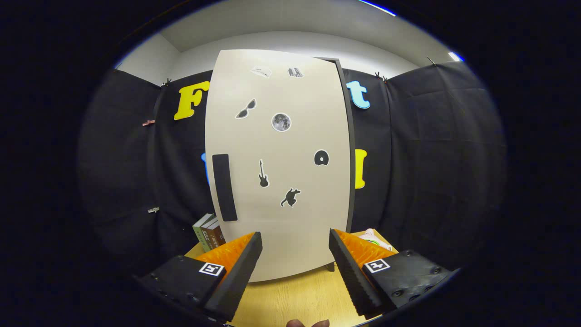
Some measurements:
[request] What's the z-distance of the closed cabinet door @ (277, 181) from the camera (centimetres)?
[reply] The closed cabinet door @ (277, 181) sits about 31.4 centimetres away.
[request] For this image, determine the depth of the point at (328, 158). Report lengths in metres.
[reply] The depth is 0.357 metres.
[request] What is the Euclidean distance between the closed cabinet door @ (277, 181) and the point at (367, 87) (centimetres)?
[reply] approx 111.6 centimetres
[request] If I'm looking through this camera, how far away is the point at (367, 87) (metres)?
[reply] I'd say 0.875 metres.
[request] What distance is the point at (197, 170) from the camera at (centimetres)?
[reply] Maybe 79.4 centimetres.
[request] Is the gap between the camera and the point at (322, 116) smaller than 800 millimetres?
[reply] Yes.
